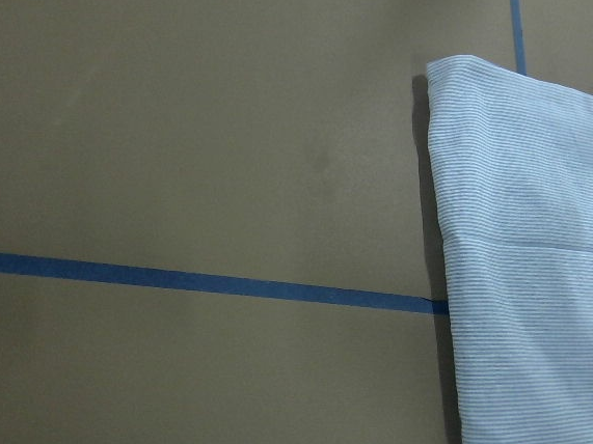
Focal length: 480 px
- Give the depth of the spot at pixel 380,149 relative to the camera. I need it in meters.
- 0.325 m
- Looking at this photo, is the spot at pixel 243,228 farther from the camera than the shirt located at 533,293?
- no
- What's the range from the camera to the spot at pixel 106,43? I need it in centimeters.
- 28.2 cm
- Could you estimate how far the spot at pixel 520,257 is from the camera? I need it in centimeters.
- 32.8 cm
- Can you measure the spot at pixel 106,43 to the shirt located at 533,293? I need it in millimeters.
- 313 mm
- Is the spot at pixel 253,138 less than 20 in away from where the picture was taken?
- yes
